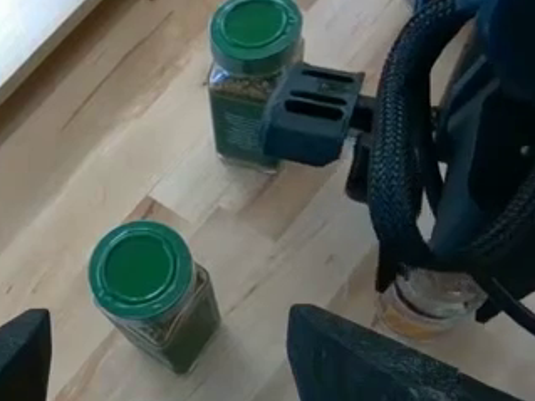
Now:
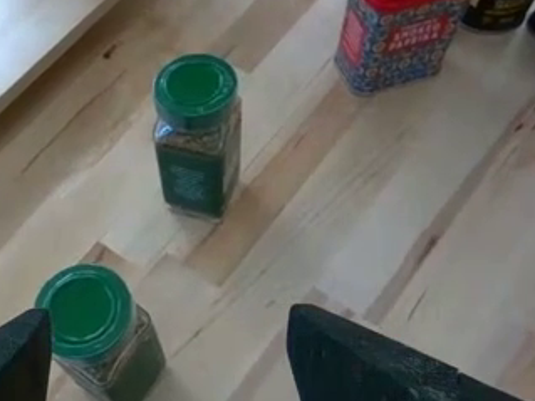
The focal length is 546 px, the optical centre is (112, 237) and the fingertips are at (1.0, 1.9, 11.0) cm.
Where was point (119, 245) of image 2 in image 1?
[169, 199]
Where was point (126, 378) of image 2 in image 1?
[182, 337]
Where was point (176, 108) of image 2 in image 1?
[234, 50]
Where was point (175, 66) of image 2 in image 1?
[232, 4]
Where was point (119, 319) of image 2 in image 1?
[179, 278]
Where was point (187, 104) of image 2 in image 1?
[246, 46]
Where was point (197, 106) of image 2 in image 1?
[257, 48]
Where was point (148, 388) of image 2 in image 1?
[202, 346]
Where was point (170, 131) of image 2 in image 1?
[226, 76]
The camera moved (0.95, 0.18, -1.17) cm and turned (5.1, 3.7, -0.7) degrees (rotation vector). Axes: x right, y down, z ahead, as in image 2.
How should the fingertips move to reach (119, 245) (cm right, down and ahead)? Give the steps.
Match in image 1: (169, 199)
Lens distortion: small
Corrected for the turn = (169, 199) rotated by (-5.1, -3.7, 0.7) degrees = (134, 248)
Disparity in x = 134 - 119 = 15 px
Pixels from centre = 134 - 112 = 22 px
Depth = (focal length * move right - pixels from centre * move ahead) / disparity = (546 * 0.95 - 22 * (-1.17)) / 15 = (518.7 - (-25.74)) / 15 = 544.44 / 15 = 36.3 cm
Right of the camera = (x - centre x) * depth / focal length = (119 - 112) * 36.3 / 546 = 0.5 cm
Down from the camera = (y - centre y) * depth / focal length = (245 - 237) * 36.3 / 546 = 0.5 cm
From the fingertips = (right, down, depth) - fingertips = (0.5, 0.5, 36.3) - (1.0, 1.9, 11.0) = (-0.5, -1.4, 25.3) cm
Would the fingertips close on that exact spot? no
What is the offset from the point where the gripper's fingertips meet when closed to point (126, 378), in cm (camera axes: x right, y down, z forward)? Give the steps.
Match in image 1: (182, 337)
Lens distortion: small
Corrected for the turn = (182, 337) rotated by (-5.1, -3.7, 0.7) degrees = (146, 388)
Disparity in x = 146 - 126 = 20 px
Pixels from centre = 146 - 112 = 34 px
Depth = (focal length * move right - pixels from centre * move ahead) / disparity = (546 * 0.95 - 34 * (-1.17)) / 20 = (518.7 - (-39.78)) / 20 = 558.48 / 20 = 27.9 cm
Right of the camera = (x - centre x) * depth / focal length = (126 - 112) * 27.9 / 546 = 0.7 cm
Down from the camera = (y - centre y) * depth / focal length = (378 - 237) * 27.9 / 546 = 7.2 cm
From the fingertips = (right, down, depth) - fingertips = (0.7, 7.2, 27.9) - (1.0, 1.9, 11.0) = (-0.3, 5.3, 16.9) cm
Would the fingertips close on that exact spot? no
